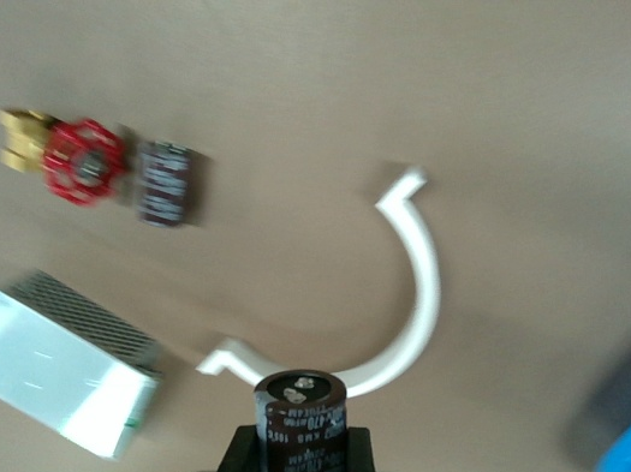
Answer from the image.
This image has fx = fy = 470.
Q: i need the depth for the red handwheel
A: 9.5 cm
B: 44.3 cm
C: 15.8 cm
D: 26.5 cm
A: D
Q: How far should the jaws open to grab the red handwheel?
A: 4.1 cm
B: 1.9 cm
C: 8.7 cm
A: A
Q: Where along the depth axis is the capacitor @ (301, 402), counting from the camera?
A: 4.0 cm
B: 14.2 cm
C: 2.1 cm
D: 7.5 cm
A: B
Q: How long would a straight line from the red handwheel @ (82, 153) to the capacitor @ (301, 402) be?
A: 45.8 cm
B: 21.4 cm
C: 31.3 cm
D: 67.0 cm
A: B
